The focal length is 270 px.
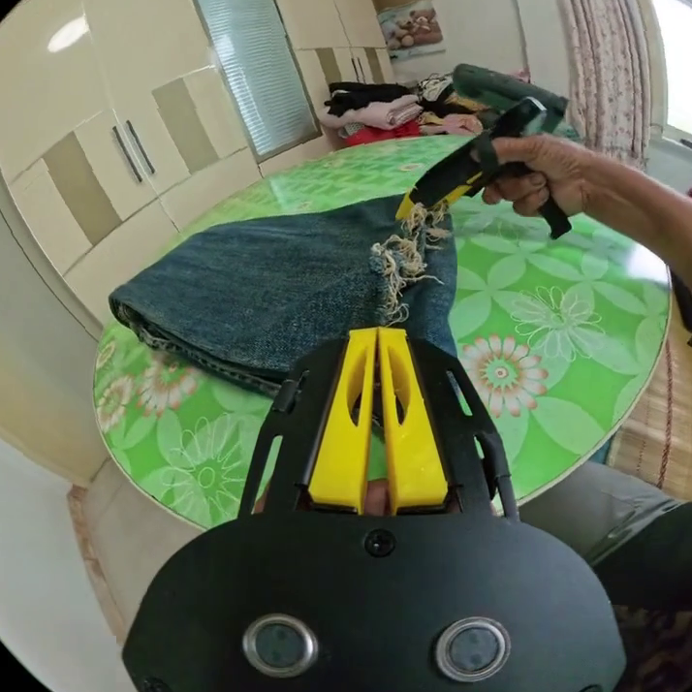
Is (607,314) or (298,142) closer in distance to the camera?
(607,314)

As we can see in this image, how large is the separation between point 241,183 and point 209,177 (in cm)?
18.2

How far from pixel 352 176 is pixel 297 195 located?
0.154 meters

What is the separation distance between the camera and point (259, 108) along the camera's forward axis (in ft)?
3.592

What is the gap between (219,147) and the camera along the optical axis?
3.467ft

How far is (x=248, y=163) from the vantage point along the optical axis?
1.200 m

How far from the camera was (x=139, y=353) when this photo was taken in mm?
372

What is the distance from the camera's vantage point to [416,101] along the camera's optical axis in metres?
1.345

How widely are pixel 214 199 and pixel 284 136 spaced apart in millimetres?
581

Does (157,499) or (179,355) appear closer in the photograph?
(157,499)

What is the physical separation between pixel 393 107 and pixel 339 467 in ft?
5.826

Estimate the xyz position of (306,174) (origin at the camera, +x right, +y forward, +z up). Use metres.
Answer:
(-0.142, 0.811, 0.577)

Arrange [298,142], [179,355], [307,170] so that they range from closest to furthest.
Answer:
[179,355], [307,170], [298,142]

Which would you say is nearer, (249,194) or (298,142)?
(249,194)

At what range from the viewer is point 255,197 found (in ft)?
2.611

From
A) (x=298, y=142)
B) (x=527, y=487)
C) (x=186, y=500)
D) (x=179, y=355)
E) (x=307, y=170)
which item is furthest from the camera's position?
(x=298, y=142)

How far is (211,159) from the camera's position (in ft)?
3.463

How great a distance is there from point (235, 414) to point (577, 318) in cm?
33.1

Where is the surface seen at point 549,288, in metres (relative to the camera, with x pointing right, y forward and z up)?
(0.204, 0.223, 0.057)

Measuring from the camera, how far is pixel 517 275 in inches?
9.68

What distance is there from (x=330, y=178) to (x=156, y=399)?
0.680 meters

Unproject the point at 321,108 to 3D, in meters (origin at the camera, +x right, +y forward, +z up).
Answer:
(-0.190, 1.335, 1.517)

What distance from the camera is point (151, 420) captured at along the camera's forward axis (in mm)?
267
